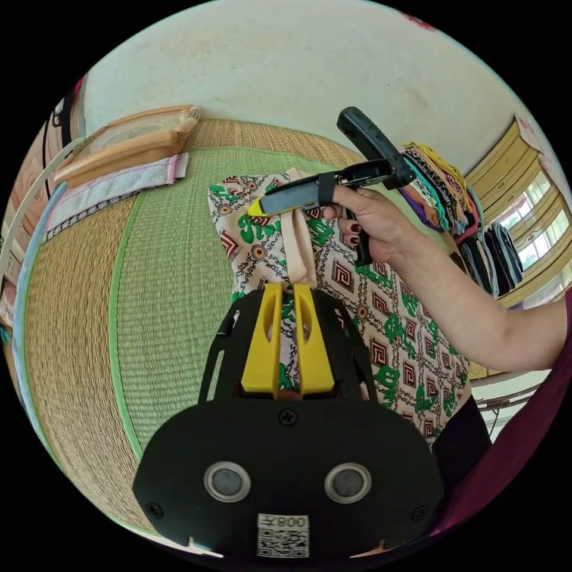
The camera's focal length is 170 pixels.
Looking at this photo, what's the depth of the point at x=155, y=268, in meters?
About 0.214 m.

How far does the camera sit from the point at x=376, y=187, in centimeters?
Estimated at 60.1 cm.

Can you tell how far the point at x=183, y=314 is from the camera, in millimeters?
Approximately 208 mm.

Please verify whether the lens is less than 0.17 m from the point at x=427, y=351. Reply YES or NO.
NO

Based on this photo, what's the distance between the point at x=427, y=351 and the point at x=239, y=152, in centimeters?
78.2 cm or so.

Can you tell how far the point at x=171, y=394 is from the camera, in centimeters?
It's roughly 16.2 cm from the lens.

